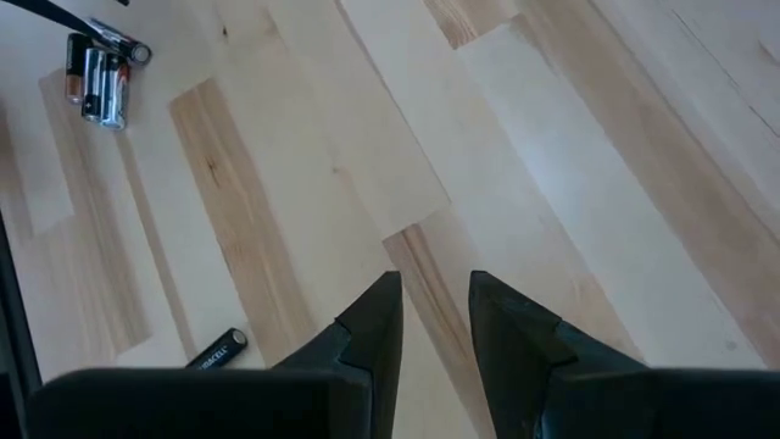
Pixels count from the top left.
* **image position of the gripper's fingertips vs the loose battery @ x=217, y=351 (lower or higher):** higher
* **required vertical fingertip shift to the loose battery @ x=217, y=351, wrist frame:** down by 8.3 cm
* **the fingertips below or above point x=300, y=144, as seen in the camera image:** below
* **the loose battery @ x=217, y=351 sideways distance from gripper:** left by 10.6 cm
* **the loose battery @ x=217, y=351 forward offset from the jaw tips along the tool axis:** 7.9 cm
